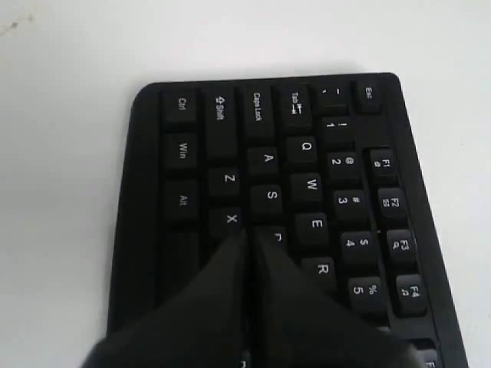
### offset fingertips→the keyboard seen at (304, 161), gripper frame, all three axes
I need it in centimeters.
right: 2.7, up: 1.4, forward: 6.8

